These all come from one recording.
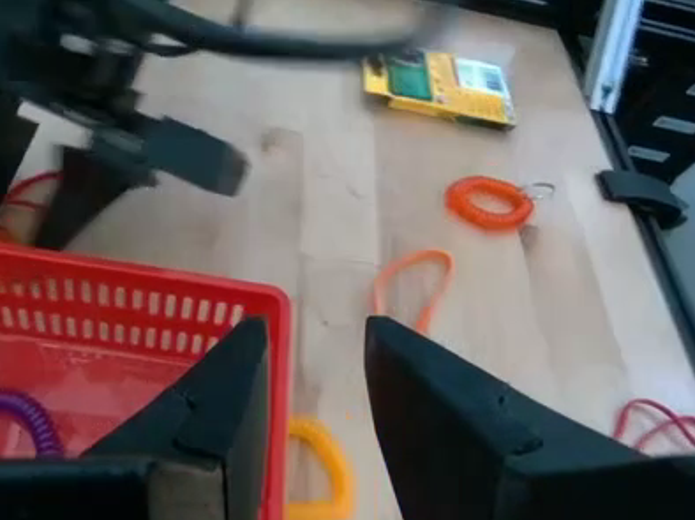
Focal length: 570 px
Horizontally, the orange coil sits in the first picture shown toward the right.
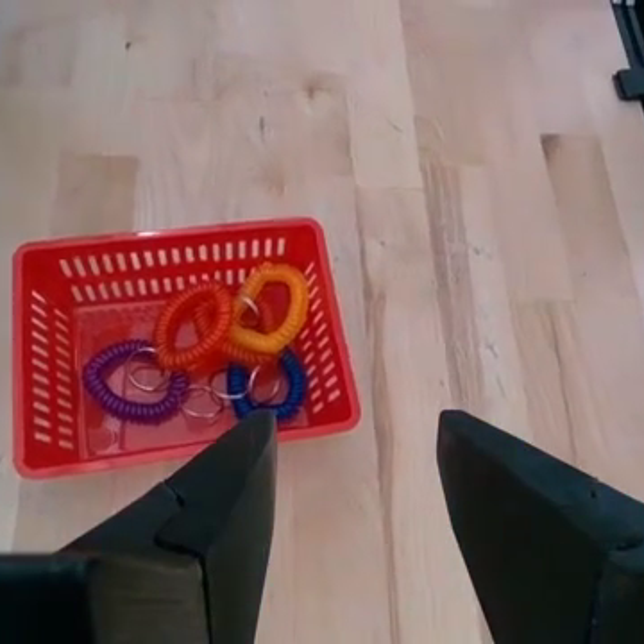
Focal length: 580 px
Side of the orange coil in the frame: left.
